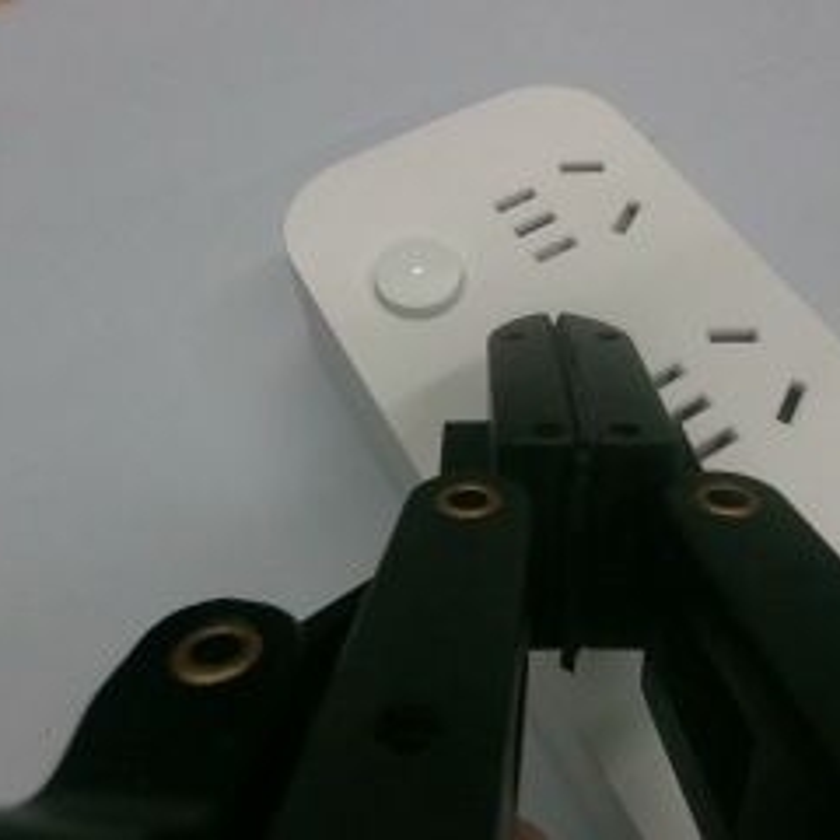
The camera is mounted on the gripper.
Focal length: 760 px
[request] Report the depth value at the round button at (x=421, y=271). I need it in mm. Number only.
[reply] 125
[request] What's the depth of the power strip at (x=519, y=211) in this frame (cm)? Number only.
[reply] 13.3
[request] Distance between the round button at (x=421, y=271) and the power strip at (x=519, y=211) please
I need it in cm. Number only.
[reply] 2.2
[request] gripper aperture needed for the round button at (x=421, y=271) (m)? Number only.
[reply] 0.014
